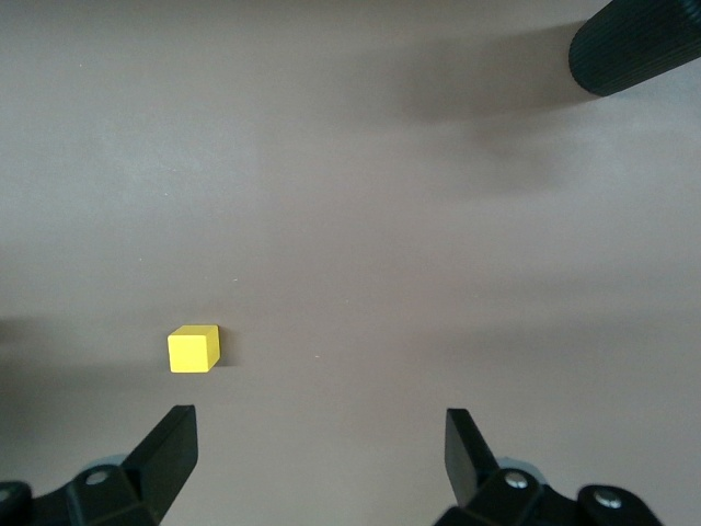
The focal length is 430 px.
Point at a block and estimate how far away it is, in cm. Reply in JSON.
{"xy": [193, 344], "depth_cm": 52.9}
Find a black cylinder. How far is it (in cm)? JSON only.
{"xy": [633, 41], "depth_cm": 39.5}
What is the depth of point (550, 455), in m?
0.600
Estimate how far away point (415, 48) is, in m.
0.526
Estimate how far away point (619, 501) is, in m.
0.094
